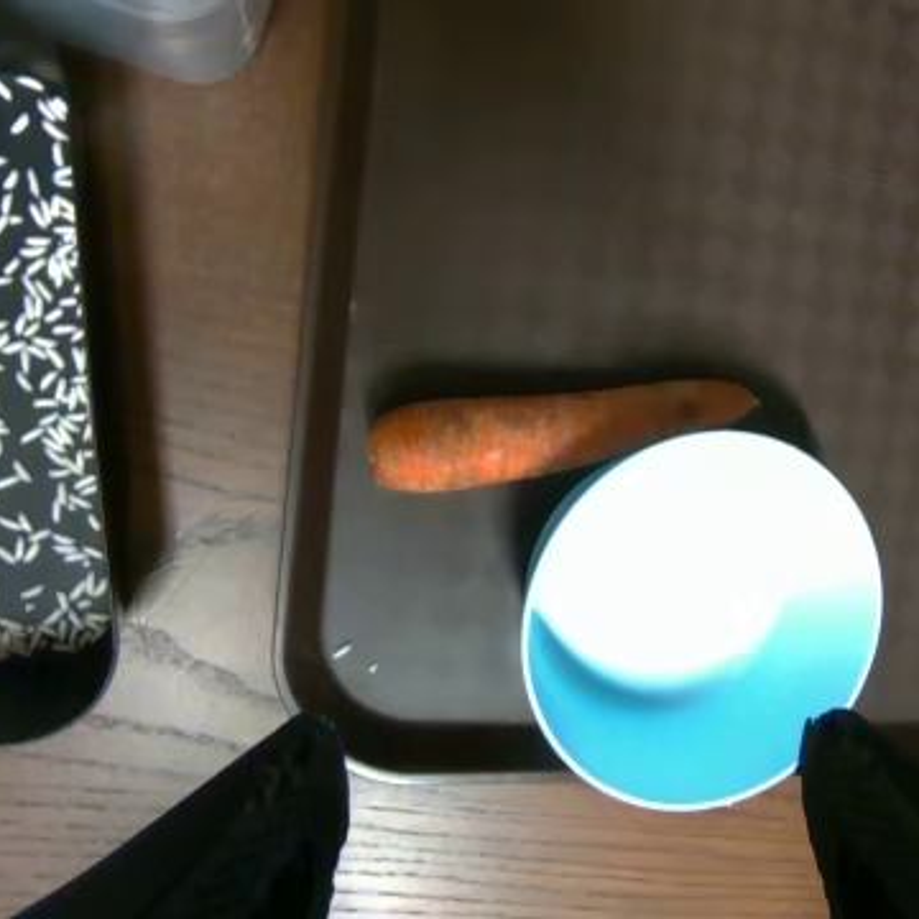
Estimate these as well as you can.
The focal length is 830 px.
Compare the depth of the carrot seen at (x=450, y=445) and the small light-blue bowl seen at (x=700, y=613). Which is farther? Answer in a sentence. Given the carrot seen at (x=450, y=445) and the small light-blue bowl seen at (x=700, y=613), the farther one from the lens is the small light-blue bowl.
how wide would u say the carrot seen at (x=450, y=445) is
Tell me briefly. The carrot seen at (x=450, y=445) measures 2.2 centimetres across.
